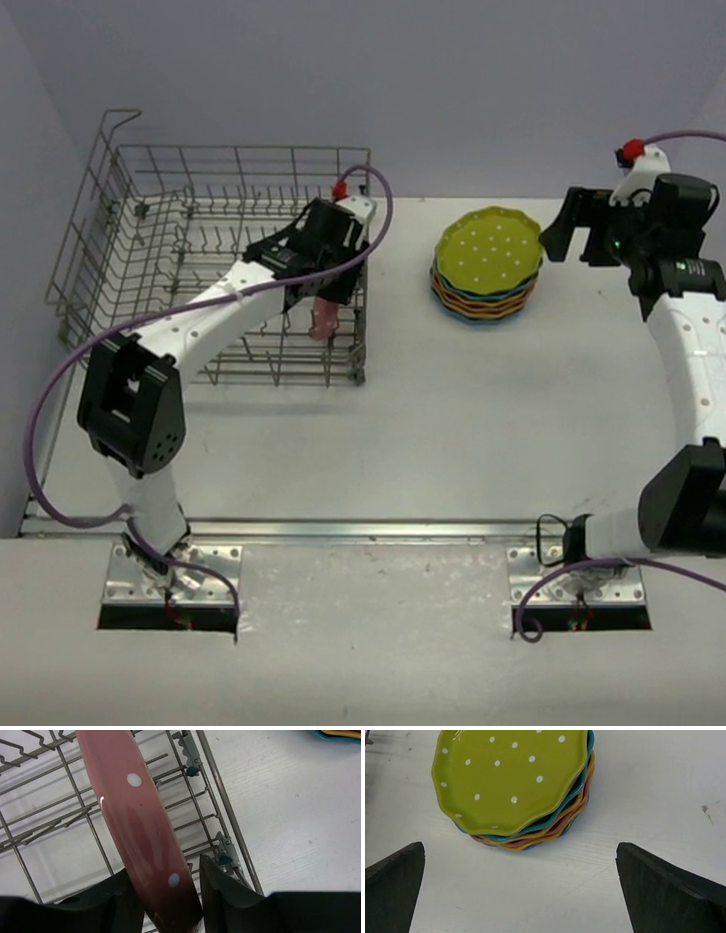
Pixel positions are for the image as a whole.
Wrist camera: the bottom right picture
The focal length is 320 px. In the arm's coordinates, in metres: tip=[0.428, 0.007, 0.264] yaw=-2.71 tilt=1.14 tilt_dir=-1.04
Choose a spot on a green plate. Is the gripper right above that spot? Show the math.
Green plate: at (516, 754)
Where the gripper would land: (564, 880)
Offset right in the image ~ -0.039 m
Offset up in the image ~ 0.133 m
Image right, in the arm's axes = (cos(yaw), sin(yaw)) = (cos(-2.71), sin(-2.71)) = (-0.908, -0.418)
Image up, in the arm's axes = (-sin(yaw), cos(yaw)) = (0.418, -0.908)
Move = offset right * image right + offset up * image up = -0.039 * (-0.908, -0.418) + 0.133 * (0.418, -0.908) = (0.091, -0.104) m
Goal = tip + move = (0.428, 0.007) + (0.091, -0.104) = (0.519, -0.097) m
Length of the move = sqrt(0.091**2 + (-0.104)**2) = 0.138 m
Lined up (within 0.02 m)? 0.138 >= 0.02, so no
